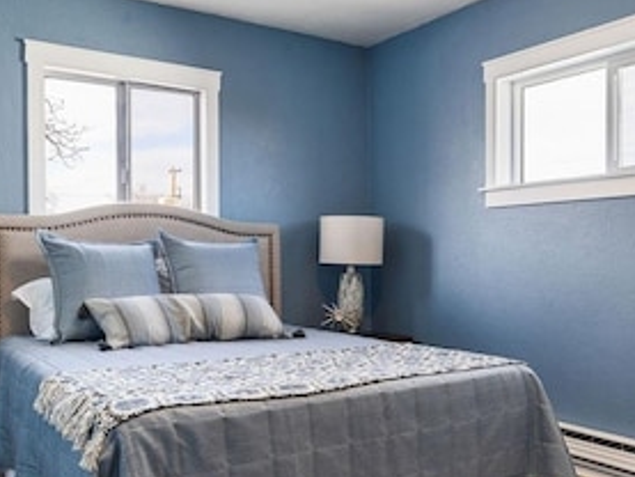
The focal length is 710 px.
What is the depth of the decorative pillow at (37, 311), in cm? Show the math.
Endpoints: (33, 279), (40, 340)
True span ≈ 30.0 cm
Span in the image = √((40 − 33)² + (340 − 279)²) = 61 px
Distance from the camera = focal length × true span ÷ span in the image = 710 × 30.0 ÷ 61 = 349.2 cm
